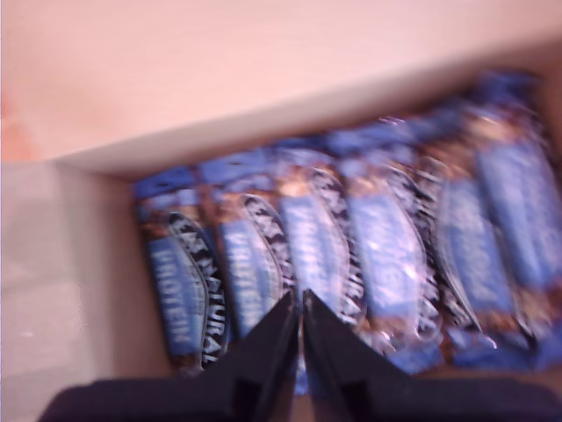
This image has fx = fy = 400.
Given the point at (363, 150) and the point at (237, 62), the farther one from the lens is the point at (363, 150).
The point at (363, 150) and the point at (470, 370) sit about 13.3 cm from each other.
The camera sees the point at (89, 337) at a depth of 18.1 cm.
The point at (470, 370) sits 21.6 cm from the camera.
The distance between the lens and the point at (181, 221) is 23.1 cm.
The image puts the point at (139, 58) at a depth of 15.0 cm.
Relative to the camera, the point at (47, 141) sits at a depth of 16.3 cm.
